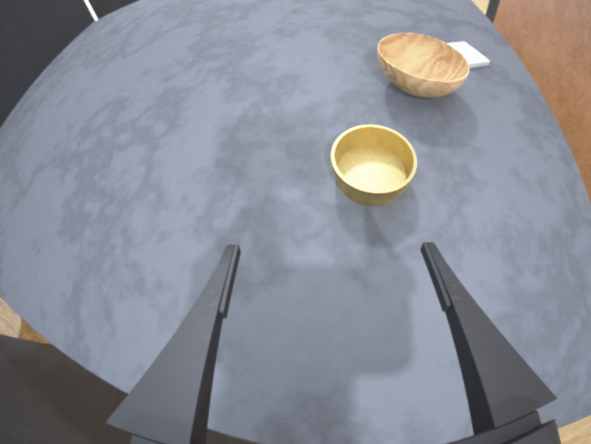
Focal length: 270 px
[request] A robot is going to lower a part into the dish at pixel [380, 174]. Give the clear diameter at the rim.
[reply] approximately 2.5in
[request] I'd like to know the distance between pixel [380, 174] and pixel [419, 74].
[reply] approximately 6.7in
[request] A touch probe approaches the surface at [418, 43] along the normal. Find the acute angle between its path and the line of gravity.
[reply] approximately 75 degrees
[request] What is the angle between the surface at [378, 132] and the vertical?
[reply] approximately 4 degrees
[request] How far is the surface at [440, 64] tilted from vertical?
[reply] approximately 37 degrees
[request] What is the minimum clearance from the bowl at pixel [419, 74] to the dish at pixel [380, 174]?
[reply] approximately 2.6in
